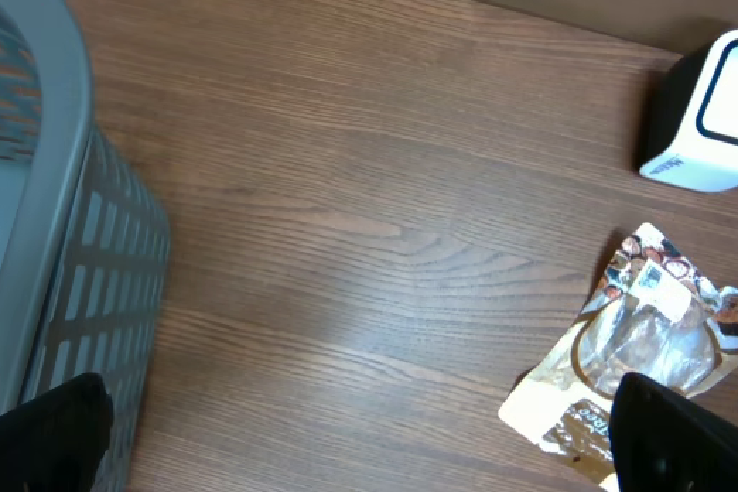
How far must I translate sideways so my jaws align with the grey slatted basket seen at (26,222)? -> 0.105 meters to the left
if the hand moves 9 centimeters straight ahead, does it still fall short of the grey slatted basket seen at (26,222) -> no
